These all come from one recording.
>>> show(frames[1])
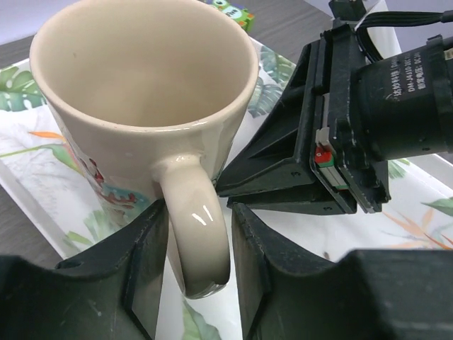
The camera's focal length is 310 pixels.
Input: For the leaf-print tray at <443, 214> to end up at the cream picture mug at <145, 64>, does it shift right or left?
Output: left
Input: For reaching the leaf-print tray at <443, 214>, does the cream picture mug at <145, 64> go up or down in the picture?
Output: down
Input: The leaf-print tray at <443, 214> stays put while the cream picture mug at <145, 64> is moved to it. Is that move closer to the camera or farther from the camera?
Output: farther
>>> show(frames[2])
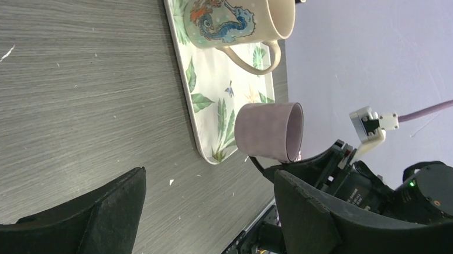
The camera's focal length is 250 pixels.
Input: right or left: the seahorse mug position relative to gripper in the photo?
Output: right
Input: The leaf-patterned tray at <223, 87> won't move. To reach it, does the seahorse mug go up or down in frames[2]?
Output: down
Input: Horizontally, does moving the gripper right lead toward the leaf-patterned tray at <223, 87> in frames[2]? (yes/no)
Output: yes
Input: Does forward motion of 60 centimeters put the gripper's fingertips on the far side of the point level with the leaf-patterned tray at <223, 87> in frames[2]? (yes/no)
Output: yes
